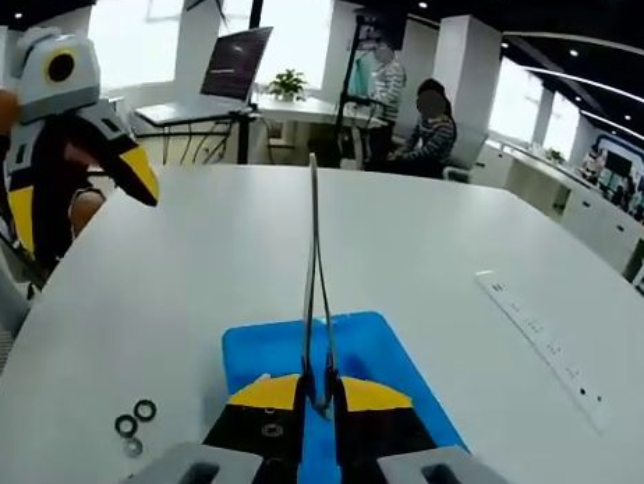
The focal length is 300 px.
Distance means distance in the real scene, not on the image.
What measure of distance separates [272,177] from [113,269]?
1.308 ft

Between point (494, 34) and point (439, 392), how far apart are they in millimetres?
4872

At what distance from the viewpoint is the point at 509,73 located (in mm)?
3627

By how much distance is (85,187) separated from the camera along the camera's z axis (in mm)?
719

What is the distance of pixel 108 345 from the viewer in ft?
0.66

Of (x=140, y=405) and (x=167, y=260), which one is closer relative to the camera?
(x=140, y=405)

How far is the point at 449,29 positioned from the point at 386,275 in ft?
15.21

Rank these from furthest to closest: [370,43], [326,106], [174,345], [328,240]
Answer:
[326,106] > [370,43] > [328,240] > [174,345]

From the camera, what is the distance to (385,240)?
441 mm

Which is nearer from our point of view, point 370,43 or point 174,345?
point 174,345

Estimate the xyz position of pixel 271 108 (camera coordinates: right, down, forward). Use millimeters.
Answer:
(-376, -990, 1999)

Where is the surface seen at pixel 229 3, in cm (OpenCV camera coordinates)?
(-132.3, -340.7, 302.4)

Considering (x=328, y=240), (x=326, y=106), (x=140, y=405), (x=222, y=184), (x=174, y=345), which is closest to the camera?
(x=140, y=405)

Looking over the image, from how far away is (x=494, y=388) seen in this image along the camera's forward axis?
22.0 cm

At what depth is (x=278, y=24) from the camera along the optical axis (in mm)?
3319

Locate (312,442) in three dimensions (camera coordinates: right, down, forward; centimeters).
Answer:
(-0.6, 13.8, 16.8)

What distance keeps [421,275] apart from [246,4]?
14.899 ft

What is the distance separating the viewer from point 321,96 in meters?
4.00

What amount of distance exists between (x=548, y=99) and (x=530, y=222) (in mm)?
5771

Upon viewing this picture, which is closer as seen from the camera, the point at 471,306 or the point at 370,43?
the point at 471,306

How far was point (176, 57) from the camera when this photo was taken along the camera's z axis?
3.28 meters

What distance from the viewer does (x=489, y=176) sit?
2738mm

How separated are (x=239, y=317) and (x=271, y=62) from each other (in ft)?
14.10
